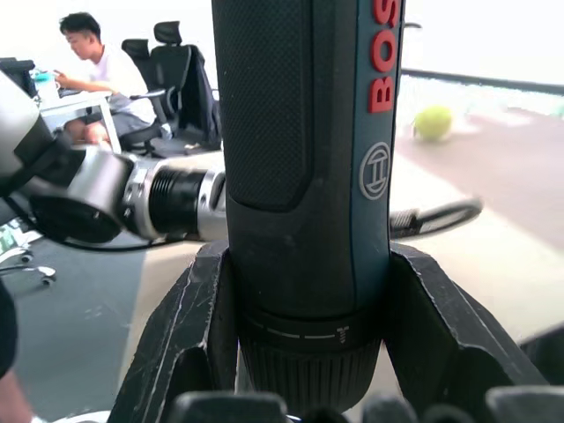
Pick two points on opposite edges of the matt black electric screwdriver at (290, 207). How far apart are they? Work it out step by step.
Real span ≈ 3.4 cm
Edge pixels: (226, 207), (388, 207)
Span in pixels = 388 - 226 = 162 px
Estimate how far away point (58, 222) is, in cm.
25.7
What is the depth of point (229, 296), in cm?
7.6
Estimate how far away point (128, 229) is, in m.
0.276
